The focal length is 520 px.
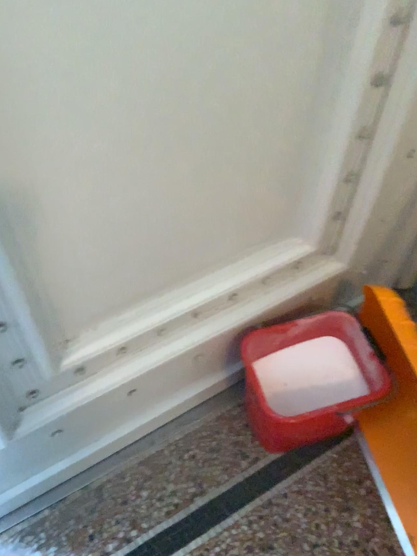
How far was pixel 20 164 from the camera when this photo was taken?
2.08 ft

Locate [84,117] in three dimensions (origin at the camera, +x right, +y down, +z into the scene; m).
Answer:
(-0.15, -0.20, 0.63)

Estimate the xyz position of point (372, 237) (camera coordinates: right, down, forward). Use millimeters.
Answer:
(405, -100, 1273)

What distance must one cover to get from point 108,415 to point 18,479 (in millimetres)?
229

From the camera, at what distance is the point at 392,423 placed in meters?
1.25

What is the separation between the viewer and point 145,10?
0.58m

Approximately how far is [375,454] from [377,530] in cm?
17

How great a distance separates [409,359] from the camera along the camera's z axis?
1.09 metres

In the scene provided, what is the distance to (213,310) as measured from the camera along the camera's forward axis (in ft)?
3.65

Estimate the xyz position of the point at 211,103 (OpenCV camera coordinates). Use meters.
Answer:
(0.00, -0.24, 0.72)

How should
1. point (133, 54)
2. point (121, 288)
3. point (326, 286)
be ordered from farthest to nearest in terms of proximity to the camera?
point (326, 286) > point (121, 288) > point (133, 54)

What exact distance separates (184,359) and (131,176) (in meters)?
0.56

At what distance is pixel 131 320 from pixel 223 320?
24cm

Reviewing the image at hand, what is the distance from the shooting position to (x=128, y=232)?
0.81 metres

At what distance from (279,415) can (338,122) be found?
0.60m

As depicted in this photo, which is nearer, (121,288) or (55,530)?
(121,288)

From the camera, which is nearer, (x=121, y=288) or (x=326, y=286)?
(x=121, y=288)

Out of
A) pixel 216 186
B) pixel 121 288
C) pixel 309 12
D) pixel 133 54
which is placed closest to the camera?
pixel 133 54

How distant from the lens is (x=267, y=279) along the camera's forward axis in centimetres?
114

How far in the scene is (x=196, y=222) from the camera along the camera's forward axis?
0.89 m

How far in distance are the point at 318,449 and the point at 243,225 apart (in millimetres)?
653

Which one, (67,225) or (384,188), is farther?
(384,188)

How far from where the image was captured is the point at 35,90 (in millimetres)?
579
